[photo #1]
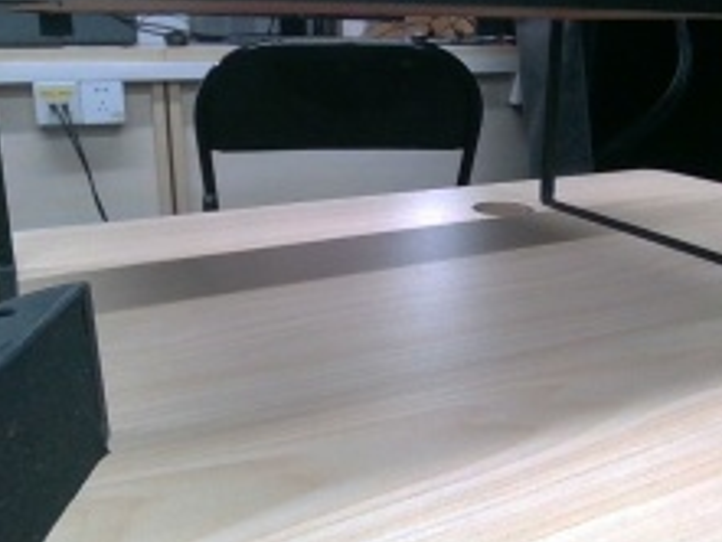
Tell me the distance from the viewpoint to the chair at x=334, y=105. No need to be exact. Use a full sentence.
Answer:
In this image, the depth of the chair at x=334, y=105 is roughly 103 cm.
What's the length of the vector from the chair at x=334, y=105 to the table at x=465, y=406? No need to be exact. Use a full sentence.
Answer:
The direct distance between the chair at x=334, y=105 and the table at x=465, y=406 works out to 82 cm.
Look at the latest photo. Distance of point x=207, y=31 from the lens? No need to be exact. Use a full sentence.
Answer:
The distance from the camera to point x=207, y=31 is 192 cm.
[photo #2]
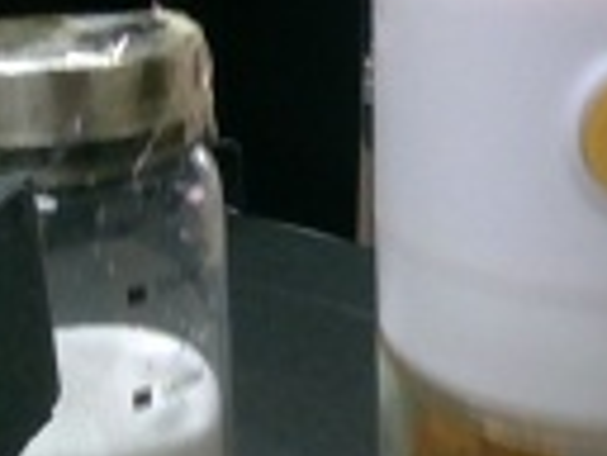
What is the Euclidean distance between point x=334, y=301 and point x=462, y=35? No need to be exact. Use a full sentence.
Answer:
Between point x=334, y=301 and point x=462, y=35, the distance is 60 cm.
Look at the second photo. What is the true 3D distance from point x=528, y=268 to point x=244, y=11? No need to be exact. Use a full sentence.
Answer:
As the crow flies, point x=528, y=268 to point x=244, y=11 is 173 cm.
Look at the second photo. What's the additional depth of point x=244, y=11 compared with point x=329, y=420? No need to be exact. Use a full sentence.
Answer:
Relative to point x=329, y=420, point x=244, y=11 is further back by 123 cm.
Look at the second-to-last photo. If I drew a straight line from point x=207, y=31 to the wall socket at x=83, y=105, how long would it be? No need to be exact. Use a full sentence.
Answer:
The distance from point x=207, y=31 to the wall socket at x=83, y=105 is 57 cm.
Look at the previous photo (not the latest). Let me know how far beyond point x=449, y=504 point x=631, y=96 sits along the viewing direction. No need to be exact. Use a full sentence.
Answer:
The depth gap between point x=449, y=504 and the farther point x=631, y=96 is 137 cm.
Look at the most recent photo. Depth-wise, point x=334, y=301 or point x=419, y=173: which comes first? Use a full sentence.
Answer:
Of point x=419, y=173 and point x=334, y=301, the one nearer the lens is point x=419, y=173.
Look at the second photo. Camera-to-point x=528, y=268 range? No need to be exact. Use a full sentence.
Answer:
Point x=528, y=268 sits 11 cm from the camera.
